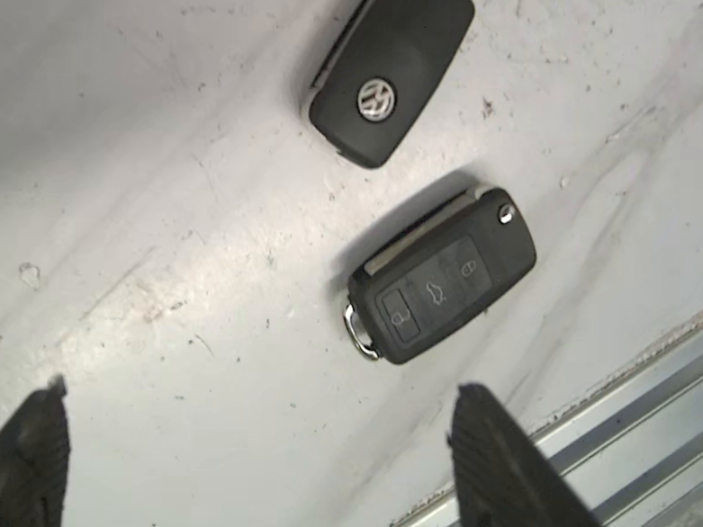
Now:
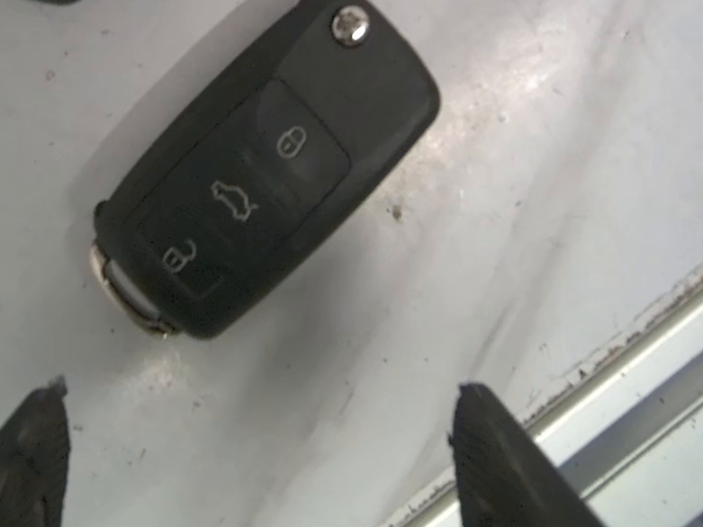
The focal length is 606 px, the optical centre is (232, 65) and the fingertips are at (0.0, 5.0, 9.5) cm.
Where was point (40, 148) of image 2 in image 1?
[317, 238]
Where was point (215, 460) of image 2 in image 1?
[361, 438]
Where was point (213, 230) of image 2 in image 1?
[421, 306]
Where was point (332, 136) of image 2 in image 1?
[487, 269]
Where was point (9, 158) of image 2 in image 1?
[299, 240]
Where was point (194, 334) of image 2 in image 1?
[391, 360]
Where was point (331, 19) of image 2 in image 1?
[499, 209]
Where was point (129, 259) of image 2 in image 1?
[372, 313]
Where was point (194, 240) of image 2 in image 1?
[410, 310]
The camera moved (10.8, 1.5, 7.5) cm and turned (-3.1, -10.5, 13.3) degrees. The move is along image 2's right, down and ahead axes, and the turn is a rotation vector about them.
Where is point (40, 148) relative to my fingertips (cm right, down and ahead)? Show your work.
Same point in image 1: (317, 238)
Lens distortion: small
With the camera's turn undone = (317, 238) rotated by (3.1, 10.5, -13.3) degrees = (468, 173)
Parallax in x = 468 - 40 = 428 px
Pixels from centre = 468 - 232 = 236 px
Depth = (focal length · move right - pixels from centre · move ahead) / parallax = (606 · 10.8 - 236 · 7.5) / 428 = (6544.8 - 1770) / 428 = 4774.8 / 428 = 11.2 cm
Right of the camera = (x - centre x) · depth / focal length = (40 - 232) · 11.2 / 606 = -3.5 cm
Down from the camera = (y - centre y) · depth / focal length = (148 - 65) · 11.2 / 606 = 1.5 cm
From the fingertips = (right, down, depth) - fingertips = (-3.5, 1.5, 11.2) - (0.0, 5.0, 9.5) = (-3.5, -3.5, 1.7) cm
Would the fingertips close on that exact spot? no
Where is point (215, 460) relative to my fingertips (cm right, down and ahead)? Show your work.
Same point in image 1: (361, 438)
Lens distortion: small
With the camera's turn undone = (361, 438) rotated by (3.1, 10.5, -13.3) degrees = (561, 365)
Parallax in x = 561 - 215 = 346 px
Pixels from centre = 561 - 232 = 329 px
Depth = (focal length · move right - pixels from centre · move ahead) / parallax = (606 · 10.8 - 329 · 7.5) / 346 = (6544.8 - 2467.5) / 346 = 4077.3 / 346 = 11.8 cm
Right of the camera ≈ -0.3 cm
Down from the camera ≈ 7.2 cm
From the fingertips = (right, down, depth) - fingertips = (-0.3, 7.2, 11.8) - (0.0, 5.0, 9.5) = (-0.3, 2.2, 2.3) cm
Would the fingertips close on that exact spot? no
